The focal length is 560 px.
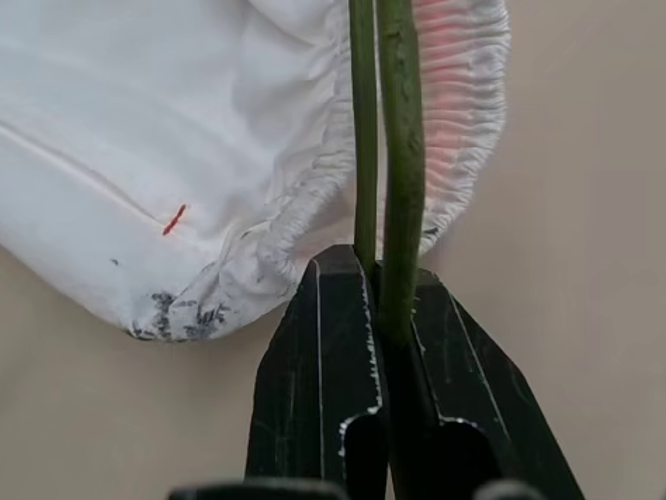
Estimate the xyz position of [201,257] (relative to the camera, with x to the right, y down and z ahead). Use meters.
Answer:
(-0.030, 0.002, 0.125)

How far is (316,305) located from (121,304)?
0.215ft

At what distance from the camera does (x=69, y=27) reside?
0.150 metres

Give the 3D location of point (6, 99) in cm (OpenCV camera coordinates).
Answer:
(-8.3, -3.9, 13.8)

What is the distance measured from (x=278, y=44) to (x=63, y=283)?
7.2 cm

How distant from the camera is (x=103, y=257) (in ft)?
0.403

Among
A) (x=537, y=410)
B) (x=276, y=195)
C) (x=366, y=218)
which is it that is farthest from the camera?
(x=276, y=195)

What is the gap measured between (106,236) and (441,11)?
0.086m

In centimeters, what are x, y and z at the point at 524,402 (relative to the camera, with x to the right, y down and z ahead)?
(2.1, 1.7, 6.2)

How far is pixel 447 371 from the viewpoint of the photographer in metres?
0.064

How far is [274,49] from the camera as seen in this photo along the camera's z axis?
126 millimetres

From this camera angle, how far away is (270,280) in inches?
4.49

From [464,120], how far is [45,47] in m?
0.118

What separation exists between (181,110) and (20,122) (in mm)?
39

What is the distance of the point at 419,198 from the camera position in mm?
65

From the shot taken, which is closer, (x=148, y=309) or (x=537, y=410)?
(x=537, y=410)

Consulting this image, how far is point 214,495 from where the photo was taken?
50 millimetres

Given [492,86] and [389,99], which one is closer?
[389,99]

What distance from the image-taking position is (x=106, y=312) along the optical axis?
12.0 cm

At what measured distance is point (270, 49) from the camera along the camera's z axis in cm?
12.7

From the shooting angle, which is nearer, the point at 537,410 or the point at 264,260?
the point at 537,410

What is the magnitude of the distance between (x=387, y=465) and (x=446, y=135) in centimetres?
6.1

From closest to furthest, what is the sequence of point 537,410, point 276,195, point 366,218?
1. point 537,410
2. point 366,218
3. point 276,195
